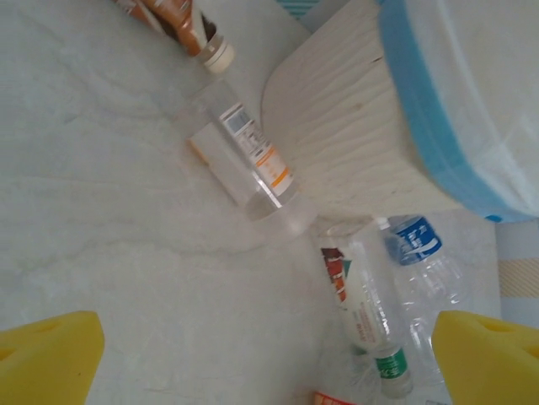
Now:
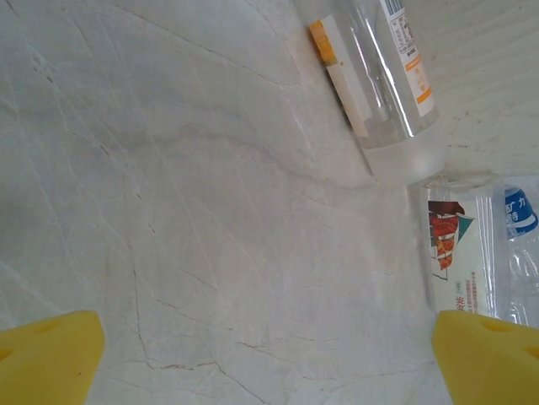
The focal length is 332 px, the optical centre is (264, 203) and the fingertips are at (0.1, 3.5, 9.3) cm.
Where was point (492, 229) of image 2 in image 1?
[368, 267]
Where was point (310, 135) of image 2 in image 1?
[200, 220]
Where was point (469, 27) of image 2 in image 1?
[309, 122]
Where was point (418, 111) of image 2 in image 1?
[275, 192]
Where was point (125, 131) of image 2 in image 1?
[39, 256]
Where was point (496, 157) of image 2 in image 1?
[362, 208]
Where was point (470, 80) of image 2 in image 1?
[324, 156]
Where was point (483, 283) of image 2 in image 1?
[371, 311]
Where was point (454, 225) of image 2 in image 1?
[340, 266]
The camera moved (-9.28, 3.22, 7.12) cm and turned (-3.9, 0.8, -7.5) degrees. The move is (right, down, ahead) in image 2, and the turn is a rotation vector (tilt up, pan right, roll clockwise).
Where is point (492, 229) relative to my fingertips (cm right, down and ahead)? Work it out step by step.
Match in image 1: (368, 267)
Lens distortion: small
With the camera's turn undone = (368, 267) rotated by (3.9, -0.8, 7.5) degrees = (354, 256)
Disparity in x = 354 - 492 = -138 px
Pixels from centre = 354 - 264 = 90 px
Depth = (focal length * move right - pixels from centre * move ahead) / disparity = (332 * (-9.28) - 90 * 7.12) / (-138) = (-3080.96 - 640.8) / (-138) = -3721.76 / (-138) = 27.0 cm
Right of the camera: about 18.8 cm
Down from the camera: about 2.1 cm
Offset = (right, down, depth) - fingertips = (18.8, 2.1, 27.0) - (0.1, 3.5, 9.3) = (18.7, -1.4, 17.7) cm
Would the fingertips close on that exact spot? no
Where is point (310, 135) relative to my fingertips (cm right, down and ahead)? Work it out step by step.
Match in image 1: (200, 220)
Lens distortion: small
With the camera's turn undone = (200, 220) rotated by (3.9, -0.8, 7.5) degrees = (195, 189)
Disparity in x = 195 - 310 = -115 px
Pixels from centre = 195 - 264 = -69 px
Depth = (focal length * move right - pixels from centre * move ahead) / disparity = (332 * (-9.28) - (-69) * 7.12) / (-115) = (-3080.96 - (-491.28)) / (-115) = -2589.68 / (-115) = 22.5 cm
Right of the camera = (x - centre x) * depth / focal length = (310 - 264) * 22.5 / 332 = 3.1 cm
Down from the camera = (y - centre y) * depth / focal length = (135 - 203) * 22.5 / 332 = -4.6 cm
Offset = (right, down, depth) - fingertips = (3.1, -4.6, 22.5) - (0.1, 3.5, 9.3) = (3.0, -8.1, 13.2) cm
Would the fingertips close on that exact spot? no
